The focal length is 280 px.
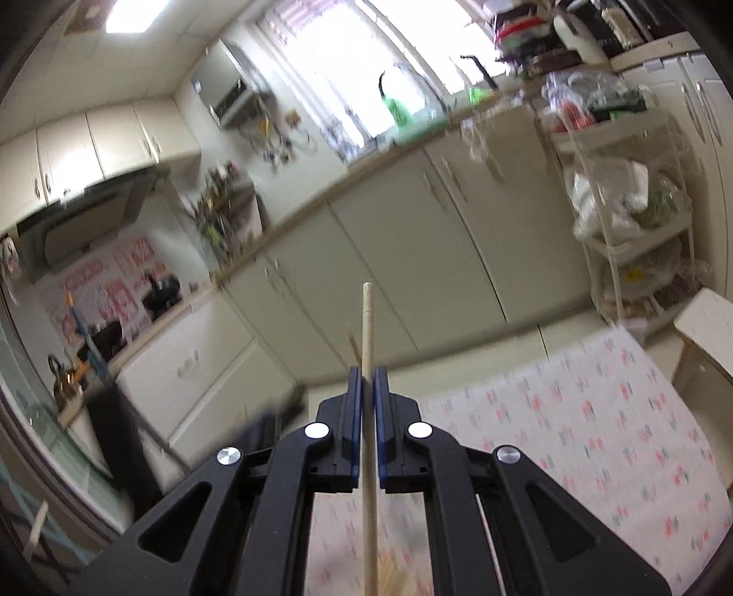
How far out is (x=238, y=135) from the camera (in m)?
1.373

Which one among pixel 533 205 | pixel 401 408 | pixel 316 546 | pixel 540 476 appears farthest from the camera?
pixel 533 205

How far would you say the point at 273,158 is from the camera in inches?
55.68

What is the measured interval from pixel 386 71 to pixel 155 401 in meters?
1.904

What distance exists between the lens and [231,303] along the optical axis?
1.317 m

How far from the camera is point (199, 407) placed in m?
0.989

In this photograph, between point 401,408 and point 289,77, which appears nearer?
point 401,408

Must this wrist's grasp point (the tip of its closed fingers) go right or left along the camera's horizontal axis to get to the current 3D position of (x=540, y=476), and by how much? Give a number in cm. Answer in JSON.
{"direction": "right", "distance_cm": 4.5}

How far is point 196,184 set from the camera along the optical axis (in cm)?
163.5

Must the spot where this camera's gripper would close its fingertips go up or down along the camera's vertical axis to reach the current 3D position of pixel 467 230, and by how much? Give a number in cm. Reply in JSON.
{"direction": "up", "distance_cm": 27.7}

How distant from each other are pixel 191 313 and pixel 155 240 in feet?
2.929

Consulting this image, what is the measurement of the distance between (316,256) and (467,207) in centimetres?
57.3

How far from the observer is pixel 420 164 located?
75.7 centimetres

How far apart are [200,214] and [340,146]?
104.8 centimetres

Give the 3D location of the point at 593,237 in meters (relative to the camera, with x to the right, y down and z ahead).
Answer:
(0.589, -0.184, 0.547)

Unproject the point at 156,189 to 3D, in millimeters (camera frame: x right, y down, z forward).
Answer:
(-1396, -776, 1344)

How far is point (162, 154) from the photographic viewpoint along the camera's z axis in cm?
122.1

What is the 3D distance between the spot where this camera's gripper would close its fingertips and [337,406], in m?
0.034

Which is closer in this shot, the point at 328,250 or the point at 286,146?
the point at 328,250

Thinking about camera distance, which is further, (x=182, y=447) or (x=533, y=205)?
(x=182, y=447)

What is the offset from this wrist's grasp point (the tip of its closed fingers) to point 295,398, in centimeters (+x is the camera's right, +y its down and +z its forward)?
(-40.4, 46.4, 133.4)

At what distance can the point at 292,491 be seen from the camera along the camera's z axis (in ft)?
0.182

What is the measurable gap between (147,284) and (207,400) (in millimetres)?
946

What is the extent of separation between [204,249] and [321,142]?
43.11 inches

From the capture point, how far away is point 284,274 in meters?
1.129

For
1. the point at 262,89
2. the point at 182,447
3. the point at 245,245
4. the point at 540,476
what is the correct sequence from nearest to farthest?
the point at 540,476 < the point at 182,447 < the point at 262,89 < the point at 245,245

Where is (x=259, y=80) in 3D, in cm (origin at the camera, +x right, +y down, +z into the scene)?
(-61.4, -127.5, 110.9)
